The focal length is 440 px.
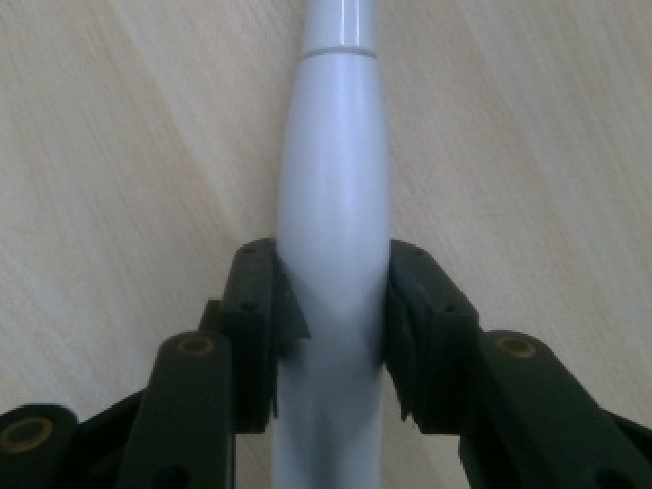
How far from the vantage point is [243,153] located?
0.118 meters

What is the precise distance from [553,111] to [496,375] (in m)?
0.091

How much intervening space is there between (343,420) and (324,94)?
66 millimetres

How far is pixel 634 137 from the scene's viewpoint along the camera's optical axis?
0.424 ft

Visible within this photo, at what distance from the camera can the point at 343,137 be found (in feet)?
0.289

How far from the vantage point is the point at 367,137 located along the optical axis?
0.089 metres

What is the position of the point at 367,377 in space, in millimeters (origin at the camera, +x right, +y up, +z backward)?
(8, -27, -90)

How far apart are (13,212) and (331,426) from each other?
9.9 cm

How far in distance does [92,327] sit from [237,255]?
57 mm

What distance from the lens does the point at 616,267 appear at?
0.431 feet

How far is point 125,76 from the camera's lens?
0.370ft

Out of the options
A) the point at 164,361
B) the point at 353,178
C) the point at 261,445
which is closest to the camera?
the point at 164,361

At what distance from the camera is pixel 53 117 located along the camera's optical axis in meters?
0.112

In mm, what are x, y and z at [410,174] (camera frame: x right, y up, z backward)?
(23, 19, -123)

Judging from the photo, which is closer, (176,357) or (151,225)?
(176,357)

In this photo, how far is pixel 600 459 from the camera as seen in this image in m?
0.050

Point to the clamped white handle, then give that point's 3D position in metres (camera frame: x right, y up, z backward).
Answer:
[335, 204], at (0.002, 0.008, -0.086)

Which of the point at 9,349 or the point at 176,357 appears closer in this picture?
the point at 176,357
